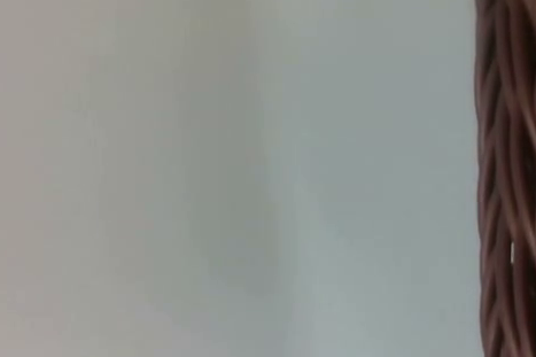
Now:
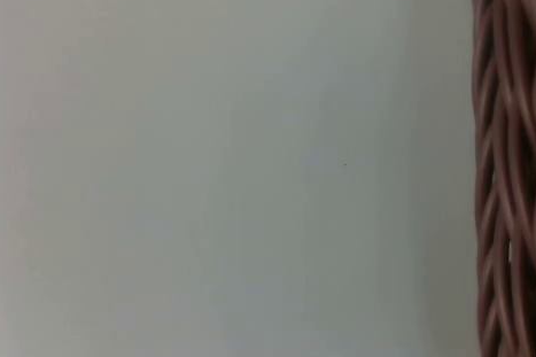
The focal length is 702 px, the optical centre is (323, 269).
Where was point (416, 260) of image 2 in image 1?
out of view
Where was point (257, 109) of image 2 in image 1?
out of view
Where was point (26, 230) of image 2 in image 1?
out of view
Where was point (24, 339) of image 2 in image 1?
out of view
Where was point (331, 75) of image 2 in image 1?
out of view
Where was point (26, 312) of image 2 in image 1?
out of view
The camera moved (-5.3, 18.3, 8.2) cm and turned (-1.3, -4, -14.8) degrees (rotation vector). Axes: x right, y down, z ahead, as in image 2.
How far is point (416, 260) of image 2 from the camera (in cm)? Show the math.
Match in image 1: out of view, so can't triangulate
Depth: about 30.8 cm
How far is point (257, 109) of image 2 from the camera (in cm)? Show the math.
Match in image 1: out of view, so can't triangulate
Depth: about 28.3 cm
